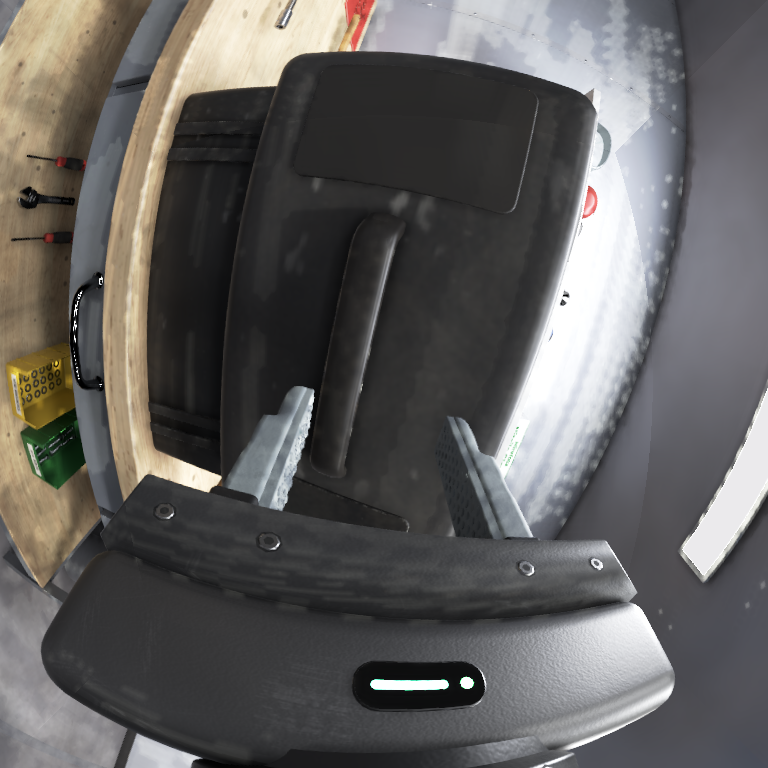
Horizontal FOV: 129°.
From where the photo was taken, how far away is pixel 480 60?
666 mm

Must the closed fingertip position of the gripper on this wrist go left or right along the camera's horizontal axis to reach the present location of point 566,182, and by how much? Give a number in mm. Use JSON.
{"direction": "right", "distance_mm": 98}

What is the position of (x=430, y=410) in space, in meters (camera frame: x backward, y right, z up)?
(-0.198, 0.027, -0.015)

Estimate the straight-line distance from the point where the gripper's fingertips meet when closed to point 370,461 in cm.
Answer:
7.5

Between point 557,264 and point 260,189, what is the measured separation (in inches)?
7.06

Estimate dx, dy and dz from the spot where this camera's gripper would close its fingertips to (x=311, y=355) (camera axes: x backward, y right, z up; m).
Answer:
(-0.054, -0.041, 0.034)

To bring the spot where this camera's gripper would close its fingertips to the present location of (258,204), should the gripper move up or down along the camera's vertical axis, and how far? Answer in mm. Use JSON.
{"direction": "up", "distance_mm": 129}

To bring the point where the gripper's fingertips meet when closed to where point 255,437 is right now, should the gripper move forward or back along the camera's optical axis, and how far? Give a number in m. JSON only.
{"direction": "back", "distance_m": 0.050}

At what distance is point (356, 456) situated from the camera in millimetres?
220

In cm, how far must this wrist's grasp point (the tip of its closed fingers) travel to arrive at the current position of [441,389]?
5.6

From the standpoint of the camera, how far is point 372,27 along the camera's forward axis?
624 mm

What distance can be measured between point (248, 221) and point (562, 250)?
0.186m

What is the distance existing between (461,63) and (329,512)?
310 millimetres

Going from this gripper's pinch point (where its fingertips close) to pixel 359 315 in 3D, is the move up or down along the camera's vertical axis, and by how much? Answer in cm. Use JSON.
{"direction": "up", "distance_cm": 5.2}

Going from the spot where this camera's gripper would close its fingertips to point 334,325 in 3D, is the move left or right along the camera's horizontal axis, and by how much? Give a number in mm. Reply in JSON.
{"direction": "left", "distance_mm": 23}

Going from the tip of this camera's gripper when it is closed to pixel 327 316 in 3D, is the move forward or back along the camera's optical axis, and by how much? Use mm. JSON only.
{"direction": "forward", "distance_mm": 44}

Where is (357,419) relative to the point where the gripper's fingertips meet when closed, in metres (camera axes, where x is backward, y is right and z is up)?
(-0.060, -0.013, -0.005)

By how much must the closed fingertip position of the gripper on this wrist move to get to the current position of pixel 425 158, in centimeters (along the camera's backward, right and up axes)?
(0.0, 2.5, 13.6)

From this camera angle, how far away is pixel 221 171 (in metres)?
0.225

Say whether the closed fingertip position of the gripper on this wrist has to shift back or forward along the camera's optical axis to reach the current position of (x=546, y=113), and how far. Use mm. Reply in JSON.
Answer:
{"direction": "back", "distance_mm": 24}
